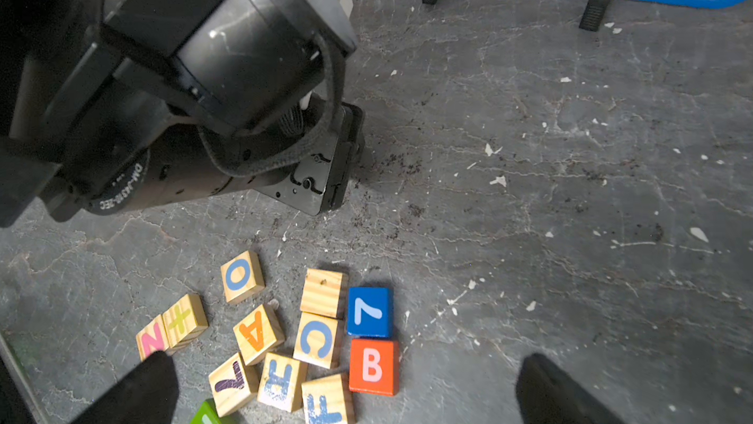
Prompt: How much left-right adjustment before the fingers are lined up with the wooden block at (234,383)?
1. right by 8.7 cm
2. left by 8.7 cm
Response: 2

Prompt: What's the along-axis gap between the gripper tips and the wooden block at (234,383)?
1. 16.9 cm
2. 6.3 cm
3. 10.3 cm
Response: 3

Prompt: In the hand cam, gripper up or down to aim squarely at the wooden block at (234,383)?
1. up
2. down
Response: 2

